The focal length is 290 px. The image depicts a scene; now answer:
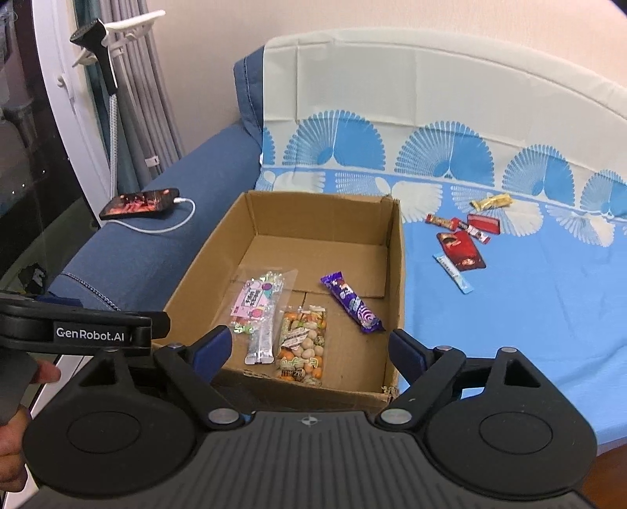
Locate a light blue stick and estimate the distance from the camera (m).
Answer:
(455, 274), 0.493 m

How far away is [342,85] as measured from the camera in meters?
0.646

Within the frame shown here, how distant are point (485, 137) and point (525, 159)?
135mm

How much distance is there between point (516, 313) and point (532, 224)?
301 mm

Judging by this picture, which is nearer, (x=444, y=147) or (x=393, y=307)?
(x=393, y=307)

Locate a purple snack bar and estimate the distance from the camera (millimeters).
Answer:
(351, 304), 418 millimeters

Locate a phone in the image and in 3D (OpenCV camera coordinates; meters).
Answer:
[141, 204], at (-0.307, -0.104, 0.460)

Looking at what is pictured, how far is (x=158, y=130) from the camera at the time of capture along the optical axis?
915mm

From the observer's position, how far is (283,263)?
1.715 ft

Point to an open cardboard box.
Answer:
(396, 251)

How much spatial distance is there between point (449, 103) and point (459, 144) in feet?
0.359

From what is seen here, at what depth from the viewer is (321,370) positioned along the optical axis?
13.59 inches

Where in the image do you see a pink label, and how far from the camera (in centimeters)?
(257, 300), 43.5 centimeters

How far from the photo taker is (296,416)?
5.7 cm

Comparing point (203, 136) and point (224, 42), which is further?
point (203, 136)

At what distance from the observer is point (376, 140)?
0.679 meters

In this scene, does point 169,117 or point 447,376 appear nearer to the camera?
point 447,376

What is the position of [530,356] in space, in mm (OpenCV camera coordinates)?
(350, 151, 354)

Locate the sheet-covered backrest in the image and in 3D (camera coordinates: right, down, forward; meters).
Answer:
(431, 82), at (0.298, -0.444, 0.583)

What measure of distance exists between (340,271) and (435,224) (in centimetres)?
28.4

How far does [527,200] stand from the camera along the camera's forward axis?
621mm

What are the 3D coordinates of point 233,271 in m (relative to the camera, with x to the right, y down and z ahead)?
(-0.137, 0.016, 0.506)

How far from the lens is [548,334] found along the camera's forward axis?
14.56 inches
